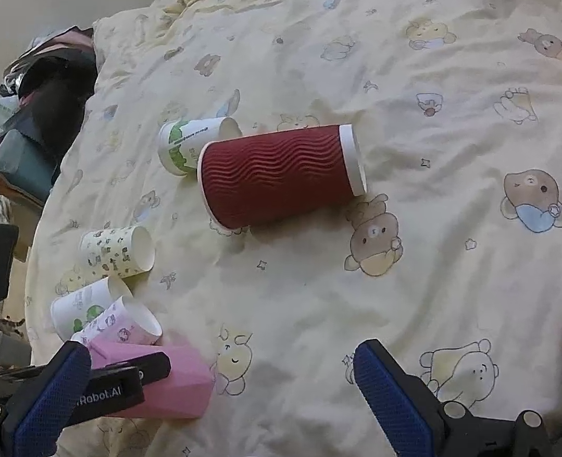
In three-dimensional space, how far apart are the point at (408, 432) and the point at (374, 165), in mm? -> 233 mm
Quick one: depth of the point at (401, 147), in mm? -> 264 mm
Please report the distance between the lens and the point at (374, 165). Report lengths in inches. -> 10.7 in
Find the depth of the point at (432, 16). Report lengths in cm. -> 31.0 cm
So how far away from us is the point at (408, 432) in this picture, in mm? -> 70 mm
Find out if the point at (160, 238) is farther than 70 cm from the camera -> nope
